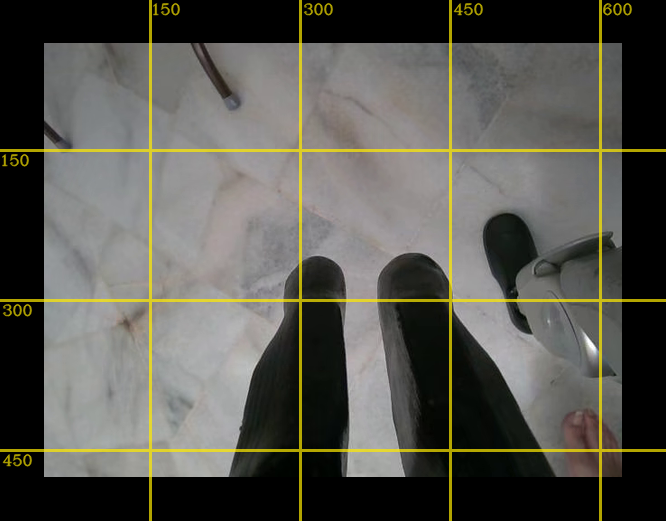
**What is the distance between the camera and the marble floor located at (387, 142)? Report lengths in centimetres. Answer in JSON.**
{"estimate_cm": 56.8}

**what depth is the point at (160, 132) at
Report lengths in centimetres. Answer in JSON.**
{"estimate_cm": 66.9}

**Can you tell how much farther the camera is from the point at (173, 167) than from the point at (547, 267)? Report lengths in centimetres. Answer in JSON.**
{"estimate_cm": 36.4}

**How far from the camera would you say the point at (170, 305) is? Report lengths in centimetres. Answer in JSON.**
{"estimate_cm": 72.5}

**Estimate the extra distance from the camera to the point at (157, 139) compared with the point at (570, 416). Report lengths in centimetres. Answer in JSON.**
{"estimate_cm": 13.6}

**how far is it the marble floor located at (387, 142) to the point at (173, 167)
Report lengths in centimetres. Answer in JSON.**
{"estimate_cm": 39.1}

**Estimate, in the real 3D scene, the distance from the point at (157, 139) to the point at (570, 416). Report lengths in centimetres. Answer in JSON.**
{"estimate_cm": 82.0}

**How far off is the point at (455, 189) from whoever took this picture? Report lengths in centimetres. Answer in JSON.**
{"estimate_cm": 55.2}

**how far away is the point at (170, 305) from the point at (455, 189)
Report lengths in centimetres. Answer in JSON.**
{"estimate_cm": 56.8}

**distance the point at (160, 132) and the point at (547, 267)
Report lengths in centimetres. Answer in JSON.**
{"estimate_cm": 65.9}

